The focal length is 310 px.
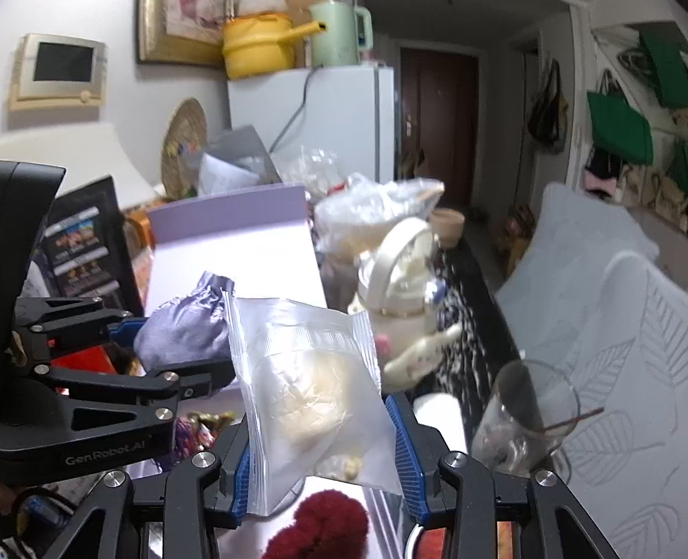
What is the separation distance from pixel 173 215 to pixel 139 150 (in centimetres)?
40.2

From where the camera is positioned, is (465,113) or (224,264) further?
(465,113)

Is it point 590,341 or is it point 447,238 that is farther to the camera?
point 447,238

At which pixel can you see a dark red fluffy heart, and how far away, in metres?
(316, 549), 0.160 metres

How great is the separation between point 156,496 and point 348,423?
0.203 feet

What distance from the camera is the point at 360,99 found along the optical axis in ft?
2.66

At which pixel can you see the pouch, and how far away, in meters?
(184,325), 0.153 meters

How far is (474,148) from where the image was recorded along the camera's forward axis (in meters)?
3.26

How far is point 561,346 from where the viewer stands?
20.94 inches

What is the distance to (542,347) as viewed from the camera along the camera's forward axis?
585mm

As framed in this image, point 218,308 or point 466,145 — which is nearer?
point 218,308

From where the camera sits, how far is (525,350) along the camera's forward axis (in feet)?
2.08

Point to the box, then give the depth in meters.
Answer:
(235,254), 0.388 meters

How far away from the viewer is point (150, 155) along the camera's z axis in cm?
63.1

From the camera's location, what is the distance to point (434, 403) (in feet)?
1.00

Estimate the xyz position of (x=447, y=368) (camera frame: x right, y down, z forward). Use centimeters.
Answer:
(13.9, 11.5, 39.0)

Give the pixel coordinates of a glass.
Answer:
[525,416]

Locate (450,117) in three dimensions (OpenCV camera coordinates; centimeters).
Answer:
(124.0, -190.4, 314.8)

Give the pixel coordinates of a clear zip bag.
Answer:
[311, 391]

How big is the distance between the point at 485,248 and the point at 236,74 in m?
2.47

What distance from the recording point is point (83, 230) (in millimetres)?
292
